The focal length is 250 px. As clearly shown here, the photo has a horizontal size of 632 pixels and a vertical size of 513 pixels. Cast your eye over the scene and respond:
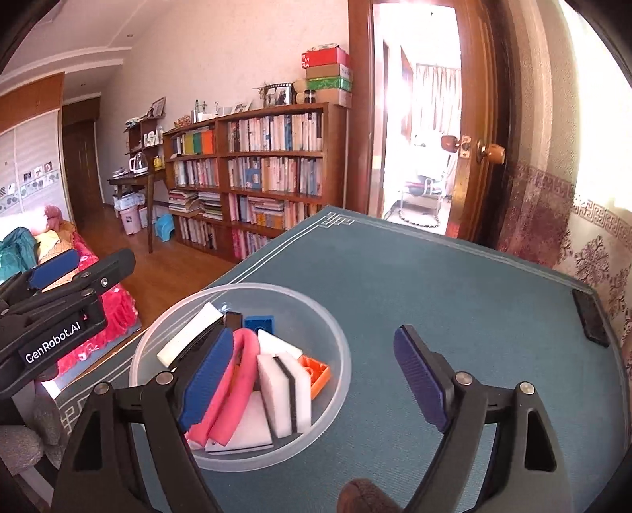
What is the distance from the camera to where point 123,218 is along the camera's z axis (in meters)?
2.16

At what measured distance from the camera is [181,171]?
173.8 cm

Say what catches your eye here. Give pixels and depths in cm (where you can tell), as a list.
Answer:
- wall (236, 49)
- open doorway (416, 116): 358.2 cm
- clear plastic bowl (339, 379)

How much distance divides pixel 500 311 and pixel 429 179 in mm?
2638

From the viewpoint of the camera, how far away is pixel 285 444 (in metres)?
0.15

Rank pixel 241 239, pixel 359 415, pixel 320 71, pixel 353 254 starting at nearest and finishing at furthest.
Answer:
pixel 359 415, pixel 353 254, pixel 320 71, pixel 241 239

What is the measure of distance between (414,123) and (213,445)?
15.509ft

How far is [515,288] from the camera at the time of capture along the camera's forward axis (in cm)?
32.6

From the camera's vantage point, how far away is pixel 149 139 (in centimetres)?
181.1

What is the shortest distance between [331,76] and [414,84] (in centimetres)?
362.1

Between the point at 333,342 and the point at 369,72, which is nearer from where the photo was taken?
the point at 333,342

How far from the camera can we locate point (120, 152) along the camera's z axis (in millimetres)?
2299

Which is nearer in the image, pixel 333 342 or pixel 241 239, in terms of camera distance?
pixel 333 342

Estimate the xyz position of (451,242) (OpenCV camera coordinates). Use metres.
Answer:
(0.292, -0.031, 0.470)

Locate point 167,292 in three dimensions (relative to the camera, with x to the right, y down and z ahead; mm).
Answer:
(-1007, 237, 1425)

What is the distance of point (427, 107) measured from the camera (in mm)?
3434

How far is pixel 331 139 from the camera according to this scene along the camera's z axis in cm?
109.7

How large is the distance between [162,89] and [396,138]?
2583 mm
